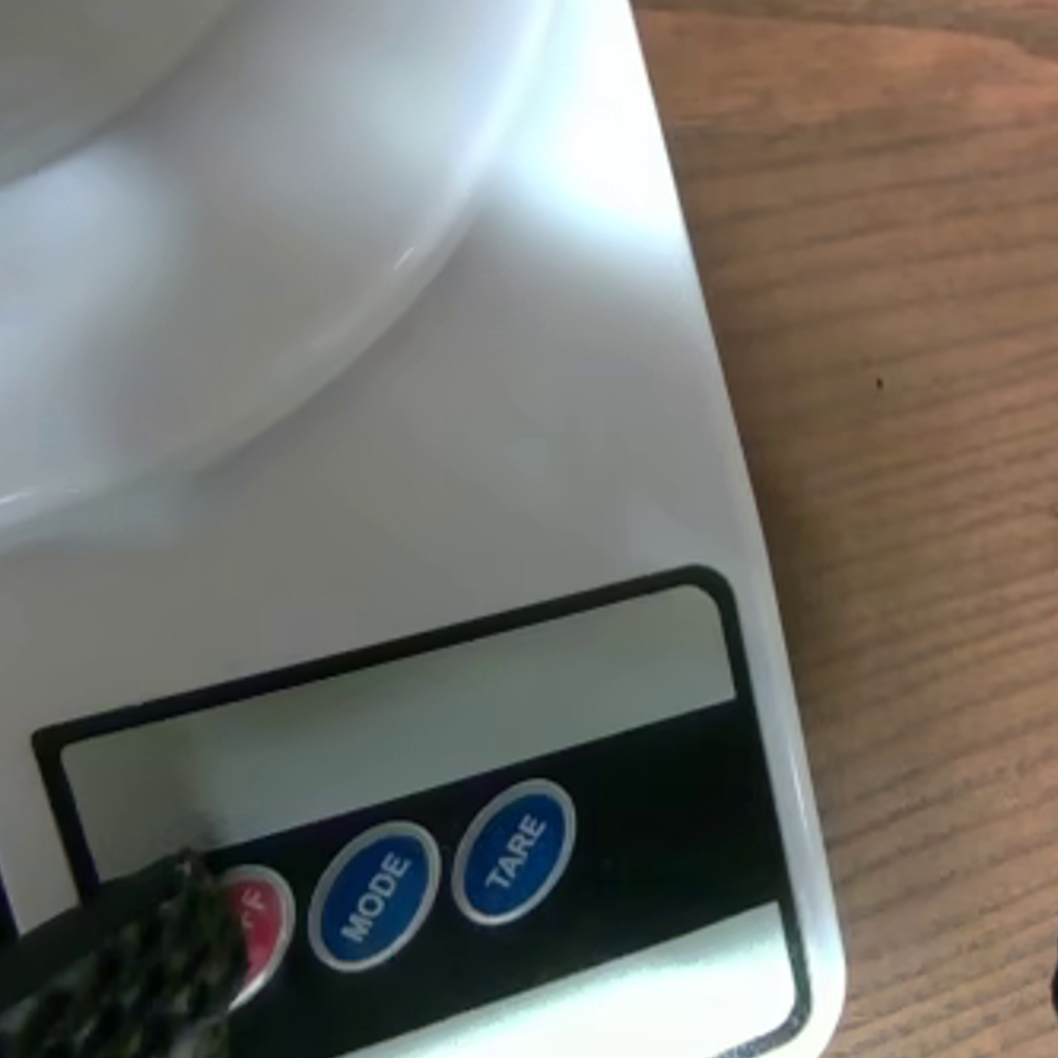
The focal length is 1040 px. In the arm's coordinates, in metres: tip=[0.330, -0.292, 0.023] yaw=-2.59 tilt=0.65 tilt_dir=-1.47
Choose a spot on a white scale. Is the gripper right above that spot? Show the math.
White scale: at (681, 1018)
Going straight down, the gripper lands at: (607, 902)
Offset right in the image ≈ 0.009 m
Offset up in the image ≈ -0.014 m
Image right, in the arm's axes = (cos(yaw), sin(yaw)) = (cos(-2.59), sin(-2.59)) = (-0.852, -0.524)
Image up, in the arm's axes = (-sin(yaw), cos(yaw)) = (0.524, -0.852)
Move = offset right * image right + offset up * image up = 0.009 * (-0.852, -0.524) + (-0.014) * (0.524, -0.852) = (-0.015, 0.007) m
Goal = tip + move = (0.330, -0.292) + (-0.015, 0.007) = (0.315, -0.285) m
Length of the move = sqrt((-0.015)^2 + 0.007^2) = 0.017 m
Lined up (within 0.02 m)? 0.017 < 0.02, so yes
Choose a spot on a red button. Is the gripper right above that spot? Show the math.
Red button: at (255, 916)
Going straight down, the gripper lands at: (607, 902)
Offset right in the image ≈ -0.034 m
Offset up in the image ≈ 0.000 m
Image right, in the arm's axes = (cos(yaw), sin(yaw)) = (cos(-2.59), sin(-2.59)) = (-0.852, -0.524)
Image up, in the arm's axes = (-sin(yaw), cos(yaw)) = (0.524, -0.852)
Move = offset right * image right + offset up * image up = -0.034 * (-0.852, -0.524) + 0.000 * (0.524, -0.852) = (0.029, 0.018) m
Goal = tip + move = (0.330, -0.292) + (0.029, 0.018) = (0.359, -0.274) m
Length of the move = sqrt(0.029^2 + 0.018^2) = 0.034 m
Lined up (within 0.02 m)? 0.034 >= 0.02, so no
